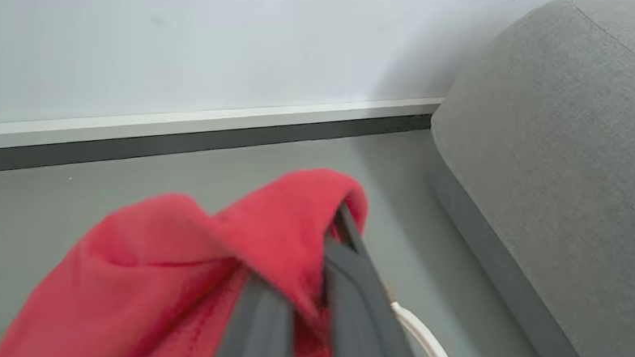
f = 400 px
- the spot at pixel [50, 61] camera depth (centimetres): 36.8
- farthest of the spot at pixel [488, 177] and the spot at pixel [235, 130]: spot at pixel [235, 130]
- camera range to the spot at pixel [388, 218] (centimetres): 57.9
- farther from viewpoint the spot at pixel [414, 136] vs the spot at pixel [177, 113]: spot at pixel [414, 136]
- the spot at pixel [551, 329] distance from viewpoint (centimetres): 43.8
